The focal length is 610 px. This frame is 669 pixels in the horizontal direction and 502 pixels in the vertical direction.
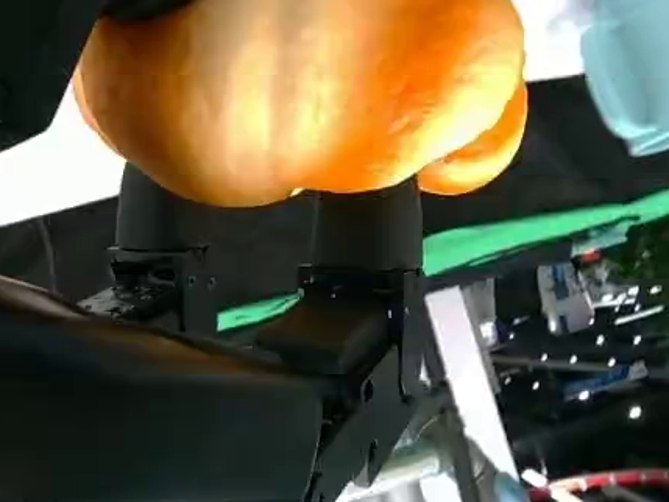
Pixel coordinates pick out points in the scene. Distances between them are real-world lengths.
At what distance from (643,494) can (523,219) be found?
12.378 ft

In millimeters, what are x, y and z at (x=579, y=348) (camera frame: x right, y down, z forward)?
(1669, 665, 4215)

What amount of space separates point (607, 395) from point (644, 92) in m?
4.339

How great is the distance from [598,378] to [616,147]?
382.0 cm

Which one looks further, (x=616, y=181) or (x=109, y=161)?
(x=616, y=181)

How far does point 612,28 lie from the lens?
1.090 feet

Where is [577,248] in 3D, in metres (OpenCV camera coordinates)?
(0.546, -0.006, 1.382)

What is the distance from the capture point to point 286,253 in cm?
76.5

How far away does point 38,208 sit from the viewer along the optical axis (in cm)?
42.6

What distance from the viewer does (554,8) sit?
0.352 metres

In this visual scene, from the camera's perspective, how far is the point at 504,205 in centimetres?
77.9

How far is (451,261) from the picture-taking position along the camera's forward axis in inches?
35.23

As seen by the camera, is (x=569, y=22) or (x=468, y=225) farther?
(x=468, y=225)

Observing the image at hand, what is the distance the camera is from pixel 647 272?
13.319 feet

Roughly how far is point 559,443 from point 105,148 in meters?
4.349

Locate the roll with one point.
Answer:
(309,83)

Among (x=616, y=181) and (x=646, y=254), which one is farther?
(x=646, y=254)

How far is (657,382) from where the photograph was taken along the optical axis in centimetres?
416.6
